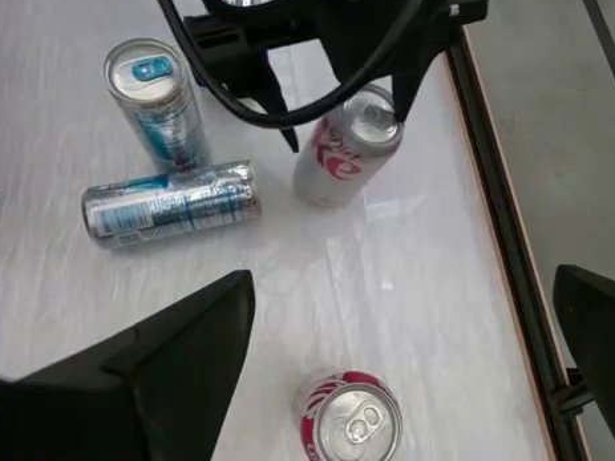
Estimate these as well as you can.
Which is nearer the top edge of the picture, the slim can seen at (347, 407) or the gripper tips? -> the gripper tips
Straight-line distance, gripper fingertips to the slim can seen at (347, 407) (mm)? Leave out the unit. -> 182
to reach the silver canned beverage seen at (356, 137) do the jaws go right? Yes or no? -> no
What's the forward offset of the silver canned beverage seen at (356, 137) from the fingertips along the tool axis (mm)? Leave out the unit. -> 216
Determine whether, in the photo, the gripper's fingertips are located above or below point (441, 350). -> above
